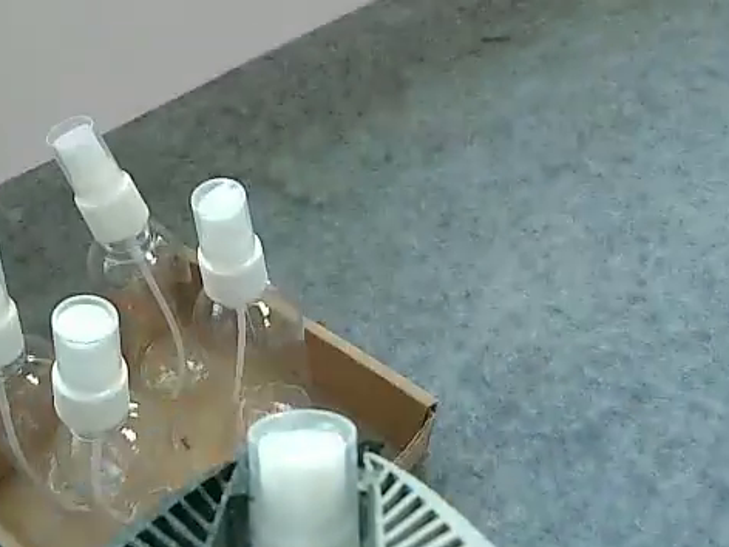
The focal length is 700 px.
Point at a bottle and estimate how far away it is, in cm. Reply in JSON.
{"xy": [136, 269], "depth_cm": 28.0}
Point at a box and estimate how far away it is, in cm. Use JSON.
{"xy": [51, 541], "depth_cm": 31.1}
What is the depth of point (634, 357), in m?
0.334
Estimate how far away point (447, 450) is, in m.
0.317
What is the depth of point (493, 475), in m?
0.309
